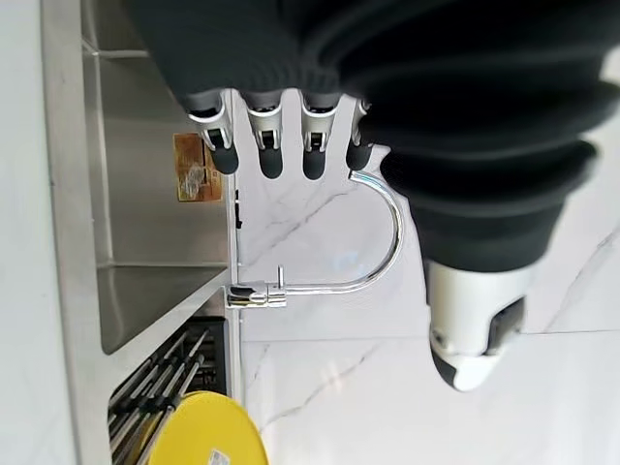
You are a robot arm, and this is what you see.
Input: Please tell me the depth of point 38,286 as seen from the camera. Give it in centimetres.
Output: Approx. 10.1 centimetres
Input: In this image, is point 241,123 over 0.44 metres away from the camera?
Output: Yes
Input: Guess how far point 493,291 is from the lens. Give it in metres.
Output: Approx. 0.073 metres
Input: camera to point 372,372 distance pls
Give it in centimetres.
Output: Approx. 64.5 centimetres
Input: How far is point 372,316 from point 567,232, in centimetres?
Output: Approx. 45.1 centimetres
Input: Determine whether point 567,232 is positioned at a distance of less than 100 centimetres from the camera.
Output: Yes
